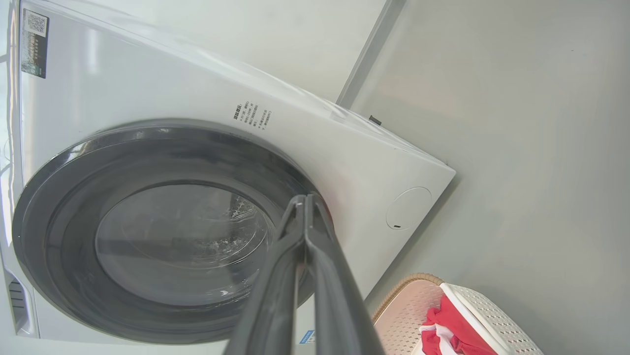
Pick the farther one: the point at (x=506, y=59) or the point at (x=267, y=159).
The more distant is the point at (x=506, y=59).
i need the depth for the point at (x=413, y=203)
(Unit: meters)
The point at (x=413, y=203) sits about 0.543m away.
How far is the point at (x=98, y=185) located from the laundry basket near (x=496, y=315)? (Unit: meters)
I get 0.618m.
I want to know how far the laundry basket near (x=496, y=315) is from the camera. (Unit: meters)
It's roughly 0.355m from the lens.
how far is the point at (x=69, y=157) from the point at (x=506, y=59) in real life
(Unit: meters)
The distance is about 0.814m.
